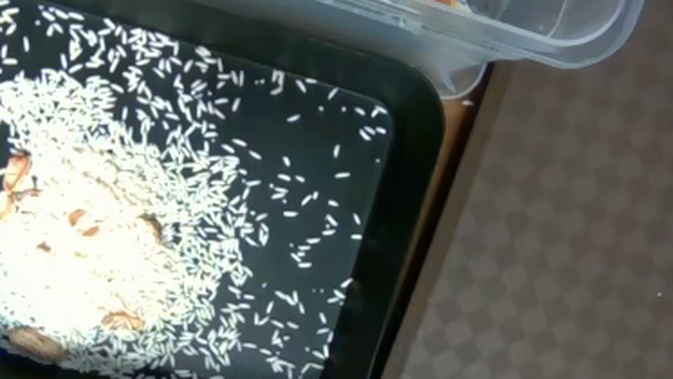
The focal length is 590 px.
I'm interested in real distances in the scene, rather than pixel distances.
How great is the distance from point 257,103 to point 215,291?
0.093 m

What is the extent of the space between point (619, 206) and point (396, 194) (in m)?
0.118

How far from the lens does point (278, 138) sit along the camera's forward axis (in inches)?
11.15

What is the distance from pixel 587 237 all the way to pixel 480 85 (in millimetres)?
95

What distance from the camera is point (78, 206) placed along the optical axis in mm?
266

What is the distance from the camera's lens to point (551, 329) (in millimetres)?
315

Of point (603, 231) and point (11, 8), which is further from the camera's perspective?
point (603, 231)

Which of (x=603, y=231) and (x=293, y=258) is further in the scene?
(x=603, y=231)

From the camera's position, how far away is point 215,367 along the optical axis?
283 millimetres

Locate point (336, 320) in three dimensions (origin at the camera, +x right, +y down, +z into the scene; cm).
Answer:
(-0.1, 6.6, 29.3)

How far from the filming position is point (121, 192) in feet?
0.885

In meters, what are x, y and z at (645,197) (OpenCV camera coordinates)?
(0.154, 0.005, 0.320)

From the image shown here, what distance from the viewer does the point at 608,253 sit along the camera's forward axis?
12.53 inches

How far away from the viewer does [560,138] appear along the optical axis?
310 mm

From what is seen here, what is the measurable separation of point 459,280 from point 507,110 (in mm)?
87

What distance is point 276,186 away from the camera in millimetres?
284

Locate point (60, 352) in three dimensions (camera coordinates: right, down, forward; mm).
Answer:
(-135, 80, 268)

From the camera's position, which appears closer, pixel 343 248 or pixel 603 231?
pixel 343 248

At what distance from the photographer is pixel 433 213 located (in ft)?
0.986

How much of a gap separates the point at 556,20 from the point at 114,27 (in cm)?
18.7

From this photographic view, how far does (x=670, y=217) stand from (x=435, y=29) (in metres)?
0.197
